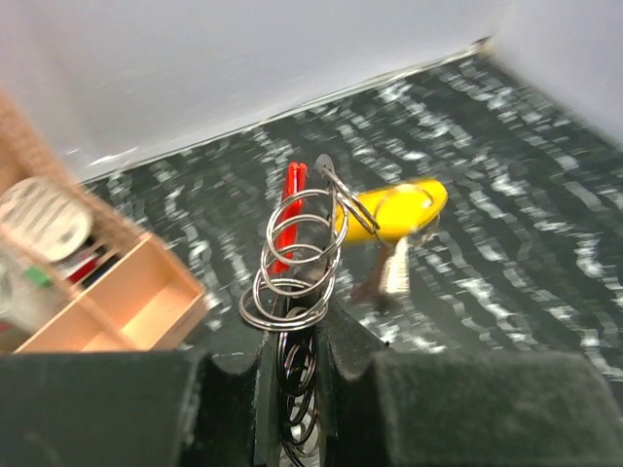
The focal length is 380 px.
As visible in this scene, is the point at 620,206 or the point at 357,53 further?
the point at 357,53

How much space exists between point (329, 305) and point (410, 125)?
0.570 m

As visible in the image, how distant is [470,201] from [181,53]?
1.446ft

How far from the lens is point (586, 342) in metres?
0.415

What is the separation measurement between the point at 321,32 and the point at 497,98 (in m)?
0.333

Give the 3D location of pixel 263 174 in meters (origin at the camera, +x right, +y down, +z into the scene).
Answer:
(-0.059, -0.088, 0.548)

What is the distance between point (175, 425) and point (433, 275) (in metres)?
0.456

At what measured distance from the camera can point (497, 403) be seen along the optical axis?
0.031m

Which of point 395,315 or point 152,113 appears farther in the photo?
point 152,113

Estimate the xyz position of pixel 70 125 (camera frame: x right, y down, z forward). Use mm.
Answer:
(-307, -146, 496)

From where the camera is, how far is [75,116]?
491 mm

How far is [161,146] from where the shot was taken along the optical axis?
0.571 meters

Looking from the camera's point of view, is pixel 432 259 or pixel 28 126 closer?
pixel 28 126

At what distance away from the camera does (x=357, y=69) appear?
67.6cm

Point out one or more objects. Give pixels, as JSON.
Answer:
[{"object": "red key", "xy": [293, 207]}, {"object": "yellow key", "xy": [394, 209]}, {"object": "keyring", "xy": [292, 268]}]

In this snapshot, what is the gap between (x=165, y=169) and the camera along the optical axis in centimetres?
54.8

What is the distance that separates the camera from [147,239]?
1.217ft

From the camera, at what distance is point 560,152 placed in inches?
23.29
